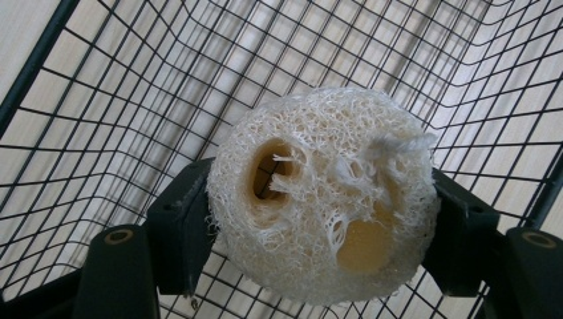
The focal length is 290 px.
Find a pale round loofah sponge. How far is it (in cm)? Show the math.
Pixel: (325, 223)
Opposite edges: (212, 208), (432, 185)
Size in pixels = √((432 - 212)² + (208 - 185)²) = 221 px
Actual size ≈ 5.9 cm
Distance from the camera = focal length × actual size / size in pixels = 290 × 5.9 / 221 = 7.7 cm
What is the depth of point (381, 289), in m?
0.078
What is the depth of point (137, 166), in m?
0.152
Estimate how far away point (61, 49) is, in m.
0.148
